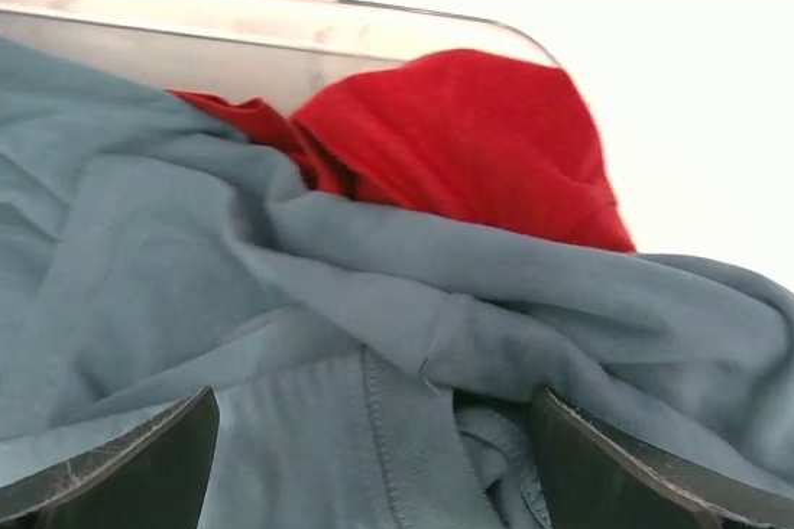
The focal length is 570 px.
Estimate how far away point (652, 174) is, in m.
0.29
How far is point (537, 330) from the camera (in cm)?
14.3
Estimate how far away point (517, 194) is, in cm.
16.3
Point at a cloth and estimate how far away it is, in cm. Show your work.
Position in the image: (397, 138)
Opposite edges: (397, 205), (428, 56)
Span in pixels = sqrt((428 - 397)^2 + (205 - 56)^2) = 152 px
Physical span: about 4.4 cm
Depth = focal length * physical span / span in pixels = 570 * 4.4 / 152 = 16.5 cm
